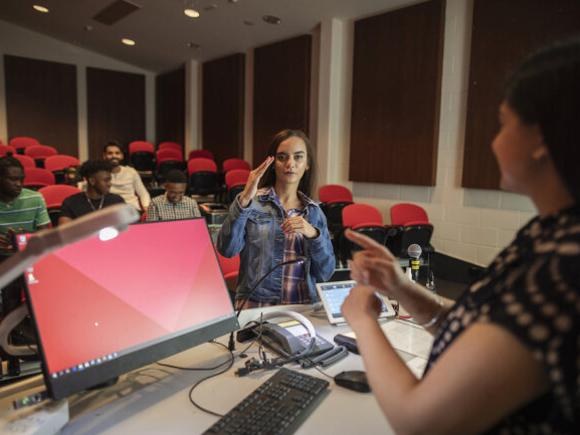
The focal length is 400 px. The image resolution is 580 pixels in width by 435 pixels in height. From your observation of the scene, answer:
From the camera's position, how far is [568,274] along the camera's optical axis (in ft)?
1.73

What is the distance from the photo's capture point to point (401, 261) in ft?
13.5

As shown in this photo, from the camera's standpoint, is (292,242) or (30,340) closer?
(30,340)

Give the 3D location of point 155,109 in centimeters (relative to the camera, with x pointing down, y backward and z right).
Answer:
(-291, -1074, -361)

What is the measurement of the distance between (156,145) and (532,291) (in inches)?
440

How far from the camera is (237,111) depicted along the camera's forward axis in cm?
805

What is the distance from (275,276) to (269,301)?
120mm

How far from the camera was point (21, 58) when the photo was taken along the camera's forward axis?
899 cm

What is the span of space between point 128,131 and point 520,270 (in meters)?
11.0

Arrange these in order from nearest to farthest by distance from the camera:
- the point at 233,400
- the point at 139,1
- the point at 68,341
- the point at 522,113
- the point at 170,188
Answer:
the point at 522,113 < the point at 68,341 < the point at 233,400 < the point at 170,188 < the point at 139,1

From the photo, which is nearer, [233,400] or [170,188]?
[233,400]

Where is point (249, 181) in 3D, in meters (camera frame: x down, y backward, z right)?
(-0.16, -1.77, -0.18)

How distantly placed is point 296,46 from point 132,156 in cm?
433

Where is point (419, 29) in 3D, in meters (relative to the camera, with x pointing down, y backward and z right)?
(-2.40, -5.13, 1.66)

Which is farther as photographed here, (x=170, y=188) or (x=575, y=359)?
(x=170, y=188)

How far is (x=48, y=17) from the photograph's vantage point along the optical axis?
8.11 meters

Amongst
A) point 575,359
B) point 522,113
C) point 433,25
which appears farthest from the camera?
point 433,25

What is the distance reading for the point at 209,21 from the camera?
267 inches

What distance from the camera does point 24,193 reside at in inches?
130

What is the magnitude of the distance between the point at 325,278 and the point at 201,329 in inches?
35.0

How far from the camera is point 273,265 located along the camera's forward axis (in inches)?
73.7

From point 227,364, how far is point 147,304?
1.16 feet

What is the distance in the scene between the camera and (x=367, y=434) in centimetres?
91
